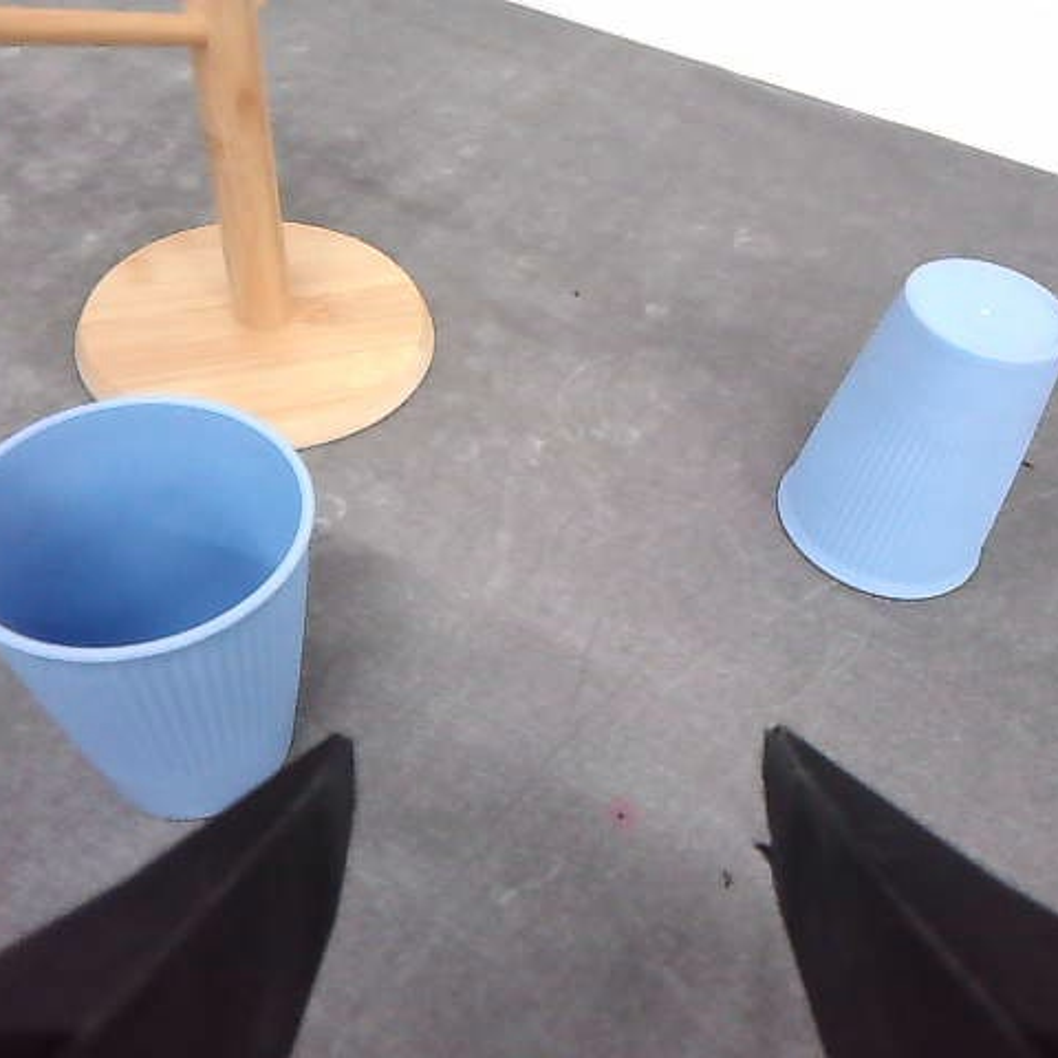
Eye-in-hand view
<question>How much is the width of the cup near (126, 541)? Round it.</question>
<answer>Around 0.08 meters across.</answer>
